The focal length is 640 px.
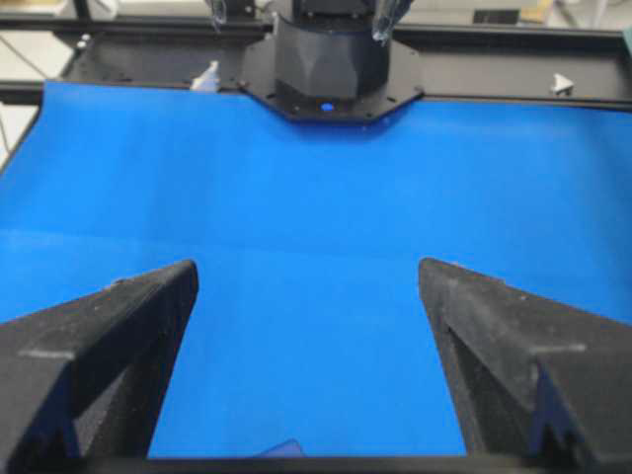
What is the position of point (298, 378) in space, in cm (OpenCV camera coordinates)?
(-0.9, 9.5, 45.4)

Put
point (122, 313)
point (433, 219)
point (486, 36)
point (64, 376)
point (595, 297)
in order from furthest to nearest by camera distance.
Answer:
point (486, 36), point (433, 219), point (595, 297), point (122, 313), point (64, 376)

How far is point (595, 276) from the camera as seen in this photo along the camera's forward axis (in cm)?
52.4

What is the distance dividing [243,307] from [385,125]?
0.875 ft

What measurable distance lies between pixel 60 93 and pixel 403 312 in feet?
1.46

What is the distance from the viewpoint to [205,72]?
699 mm

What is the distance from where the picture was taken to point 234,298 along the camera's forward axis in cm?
50.3

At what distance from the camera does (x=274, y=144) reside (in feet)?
2.09

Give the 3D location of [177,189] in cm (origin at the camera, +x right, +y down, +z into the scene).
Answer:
(-12.4, -5.2, 59.1)

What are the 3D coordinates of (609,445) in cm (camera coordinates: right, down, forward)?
(3.6, 2.4, 7.8)

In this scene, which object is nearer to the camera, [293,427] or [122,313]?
[122,313]

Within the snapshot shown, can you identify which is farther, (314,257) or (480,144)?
(480,144)

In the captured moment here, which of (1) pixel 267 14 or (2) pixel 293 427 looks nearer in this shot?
(2) pixel 293 427

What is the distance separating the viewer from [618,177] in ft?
1.99

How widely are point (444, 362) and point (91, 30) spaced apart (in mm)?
802

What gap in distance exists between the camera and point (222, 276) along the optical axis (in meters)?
0.52

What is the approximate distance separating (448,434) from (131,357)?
35.1cm

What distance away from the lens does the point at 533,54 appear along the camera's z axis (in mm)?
763

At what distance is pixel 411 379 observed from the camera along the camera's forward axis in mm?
456

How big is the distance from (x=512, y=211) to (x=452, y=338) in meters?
0.47

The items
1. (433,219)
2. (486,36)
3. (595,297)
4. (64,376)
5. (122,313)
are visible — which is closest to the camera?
(64,376)

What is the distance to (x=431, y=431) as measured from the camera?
42.9 cm

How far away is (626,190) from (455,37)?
299 millimetres
